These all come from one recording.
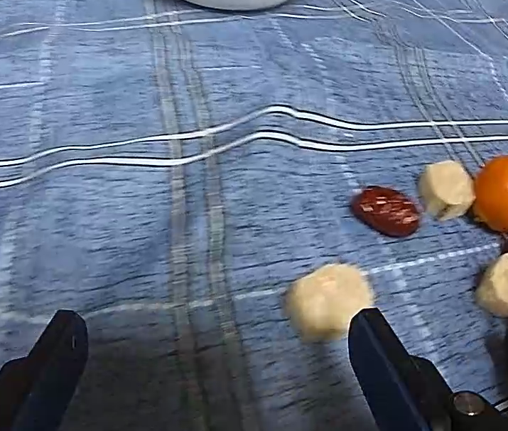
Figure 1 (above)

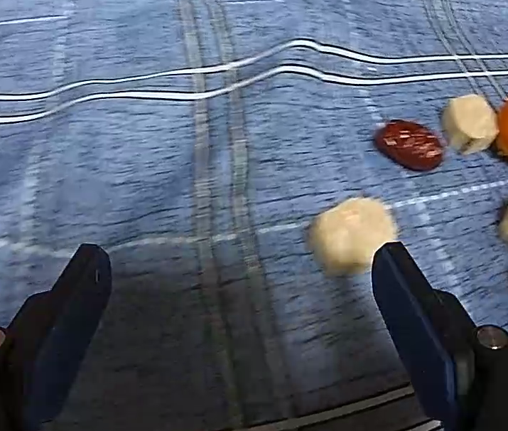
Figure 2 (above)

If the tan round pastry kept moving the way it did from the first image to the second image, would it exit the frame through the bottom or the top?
the top
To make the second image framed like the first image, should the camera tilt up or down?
up
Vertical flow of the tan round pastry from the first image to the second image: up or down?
up
